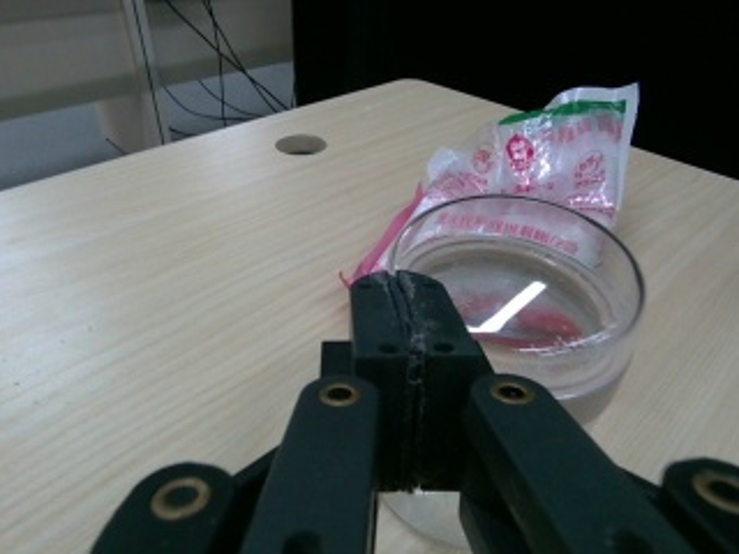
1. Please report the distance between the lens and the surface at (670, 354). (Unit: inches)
11 inches
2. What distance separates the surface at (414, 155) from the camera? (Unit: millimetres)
472 millimetres
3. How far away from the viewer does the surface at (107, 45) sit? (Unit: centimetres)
139 centimetres
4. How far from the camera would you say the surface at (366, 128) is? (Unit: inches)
21 inches
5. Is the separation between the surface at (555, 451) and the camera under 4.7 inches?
yes
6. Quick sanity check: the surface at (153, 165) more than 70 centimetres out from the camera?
no
